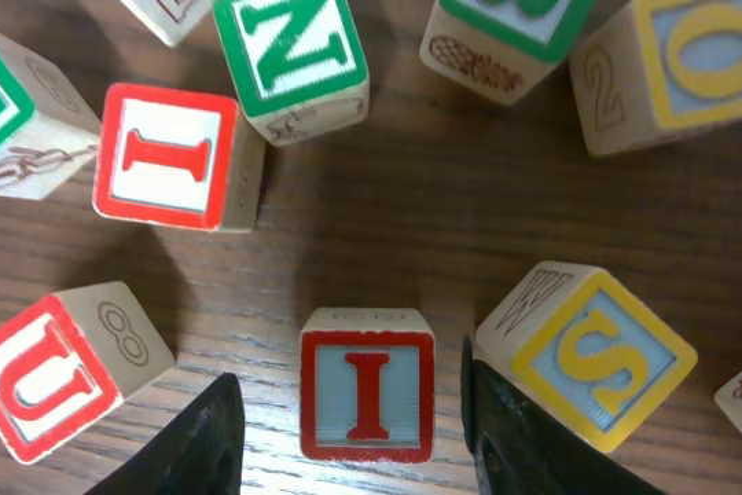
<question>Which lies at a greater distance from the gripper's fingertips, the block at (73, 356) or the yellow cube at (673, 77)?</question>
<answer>The yellow cube.</answer>
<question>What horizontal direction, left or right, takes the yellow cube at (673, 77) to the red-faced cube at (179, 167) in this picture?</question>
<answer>Left.</answer>
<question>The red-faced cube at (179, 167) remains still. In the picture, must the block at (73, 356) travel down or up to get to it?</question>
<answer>Up.</answer>
